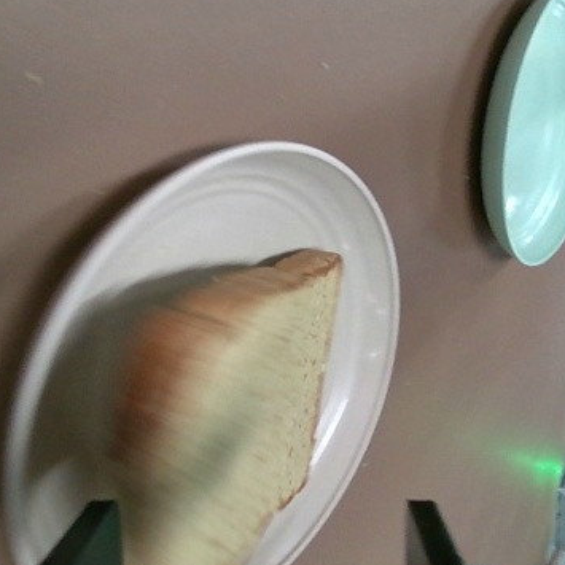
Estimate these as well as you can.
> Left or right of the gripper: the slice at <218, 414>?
left
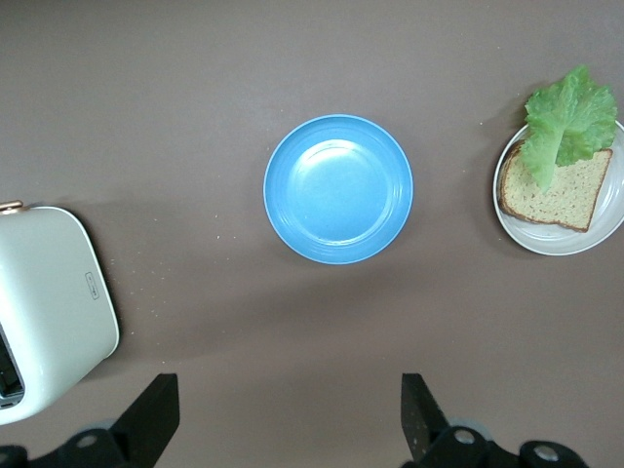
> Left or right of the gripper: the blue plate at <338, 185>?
right
